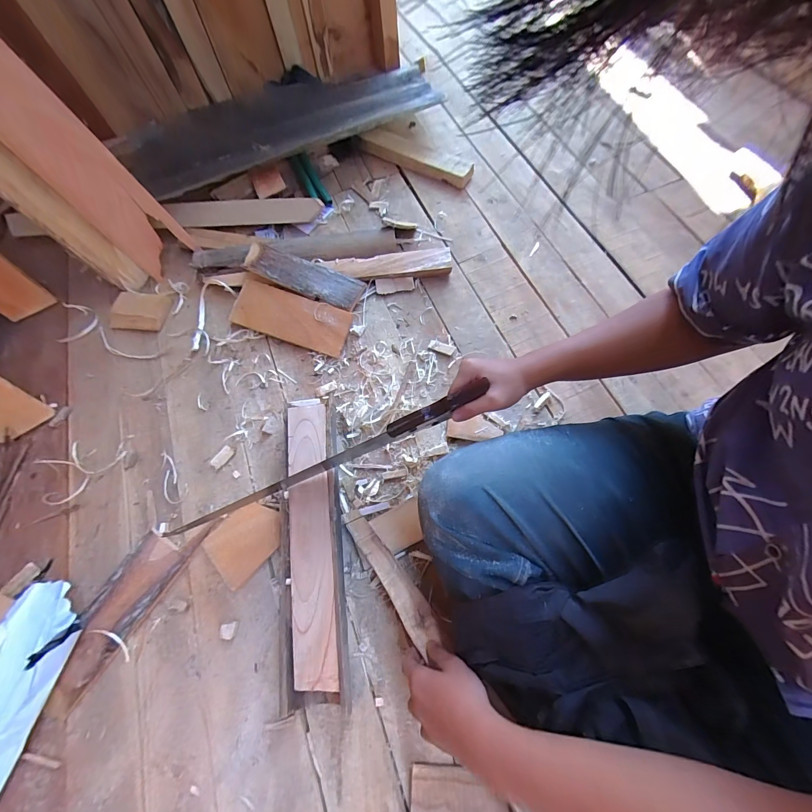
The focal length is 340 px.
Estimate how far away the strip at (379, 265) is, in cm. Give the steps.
Edges: (325, 266), (450, 251)
Physical span ≈ 26.4 cm
Apparent span = √((450 - 325)² + (266 - 251)²) = 126 px
Distance = focal length · physical span / apparent span = 340 · 26.4 / 126 = 71.2 cm
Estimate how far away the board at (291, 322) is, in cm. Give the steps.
Edges: (236, 299), (347, 337)
Physical span ≈ 23.3 cm
Apparent span = √((347 - 236)² + (337 - 299)²) = 117 px
Distance = focal length · physical span / apparent span = 340 · 23.3 / 117 = 67.7 cm
